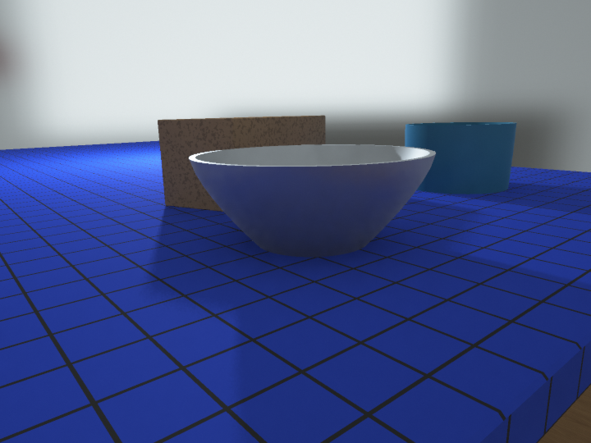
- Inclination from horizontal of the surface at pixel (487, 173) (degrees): 87
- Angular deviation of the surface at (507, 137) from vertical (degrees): 2
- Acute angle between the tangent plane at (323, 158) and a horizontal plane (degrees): 64
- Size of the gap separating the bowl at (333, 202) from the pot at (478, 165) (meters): 0.158
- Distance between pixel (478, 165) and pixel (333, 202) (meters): 0.321
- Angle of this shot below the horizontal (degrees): 14
